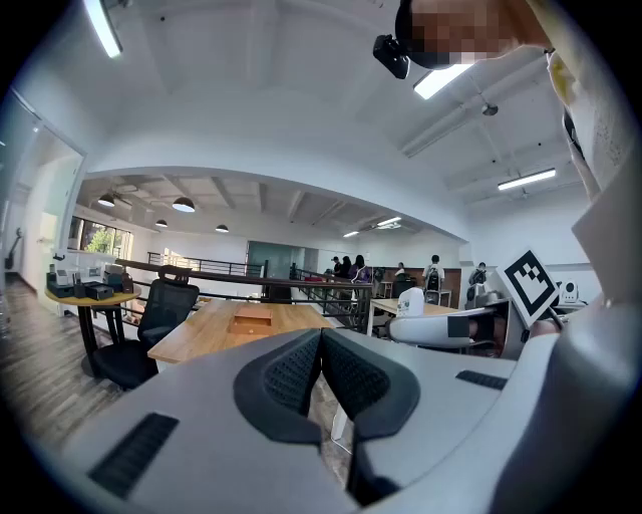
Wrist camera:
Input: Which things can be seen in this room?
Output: Tables, an office chair, railings, ceiling lights, people, a window, a black-and-white marker
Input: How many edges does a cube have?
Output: A cube has twelve edges.
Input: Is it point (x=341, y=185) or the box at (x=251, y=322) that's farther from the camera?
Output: Point (x=341, y=185), I'd say.
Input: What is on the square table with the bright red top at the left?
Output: The table at the left has a rounded yellowish wood top, not a square red one, and it holds several dark items.
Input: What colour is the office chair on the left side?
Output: The office chair is black.
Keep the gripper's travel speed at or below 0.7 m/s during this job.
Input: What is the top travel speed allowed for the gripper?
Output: 0.7 m/s
